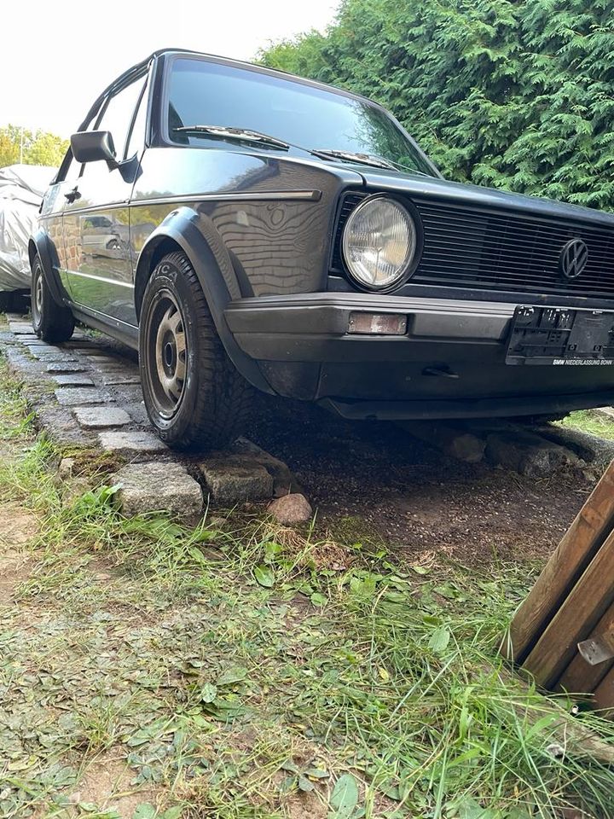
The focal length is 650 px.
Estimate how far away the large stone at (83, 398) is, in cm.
331.8
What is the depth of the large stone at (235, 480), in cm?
224.2
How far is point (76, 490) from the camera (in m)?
2.17
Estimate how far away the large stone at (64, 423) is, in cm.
277.0
